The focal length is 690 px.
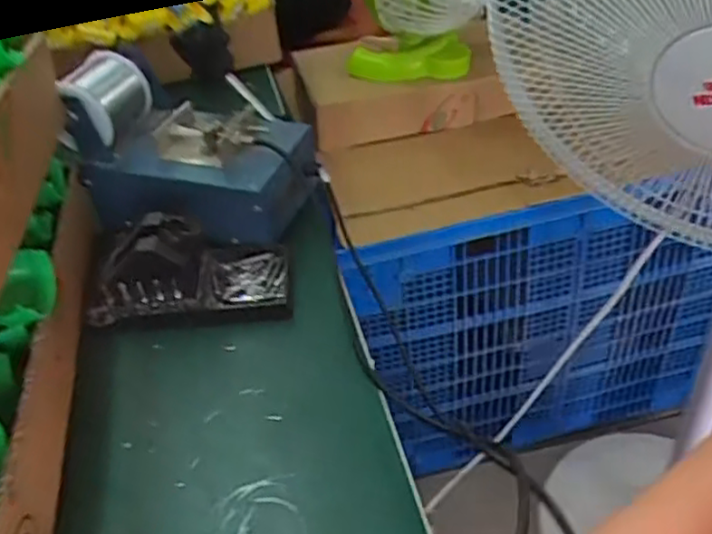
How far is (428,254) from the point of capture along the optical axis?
0.90 metres

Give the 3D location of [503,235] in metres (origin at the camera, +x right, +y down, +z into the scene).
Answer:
(0.197, -0.042, 0.919)

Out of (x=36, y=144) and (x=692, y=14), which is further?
(x=36, y=144)

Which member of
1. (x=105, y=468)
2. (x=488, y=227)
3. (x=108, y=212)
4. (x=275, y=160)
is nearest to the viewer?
(x=105, y=468)

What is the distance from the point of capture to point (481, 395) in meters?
1.13

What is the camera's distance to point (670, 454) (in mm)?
1161

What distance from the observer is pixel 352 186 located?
1.01 meters

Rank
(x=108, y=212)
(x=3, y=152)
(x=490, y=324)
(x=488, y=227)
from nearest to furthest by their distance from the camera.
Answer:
(x=3, y=152) < (x=108, y=212) < (x=488, y=227) < (x=490, y=324)

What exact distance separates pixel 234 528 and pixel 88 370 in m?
0.17

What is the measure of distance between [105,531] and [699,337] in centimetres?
109.3

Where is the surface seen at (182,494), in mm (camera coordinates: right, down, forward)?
(-106, 139, 420)

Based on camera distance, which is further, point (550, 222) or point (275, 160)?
point (550, 222)

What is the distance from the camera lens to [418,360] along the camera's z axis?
1.04 meters

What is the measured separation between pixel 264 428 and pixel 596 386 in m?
0.91

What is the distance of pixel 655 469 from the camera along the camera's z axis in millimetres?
1148

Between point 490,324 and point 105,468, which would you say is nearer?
point 105,468

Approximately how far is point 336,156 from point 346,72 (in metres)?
0.12

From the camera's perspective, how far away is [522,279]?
0.98 m

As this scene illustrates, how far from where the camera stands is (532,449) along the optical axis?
1.27 meters

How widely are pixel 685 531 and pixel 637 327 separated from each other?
2.934 ft

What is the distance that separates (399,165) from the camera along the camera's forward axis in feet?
3.30

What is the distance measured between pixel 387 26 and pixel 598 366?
2.197 feet

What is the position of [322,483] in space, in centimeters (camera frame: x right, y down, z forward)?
(-2.0, 13.4, 42.5)
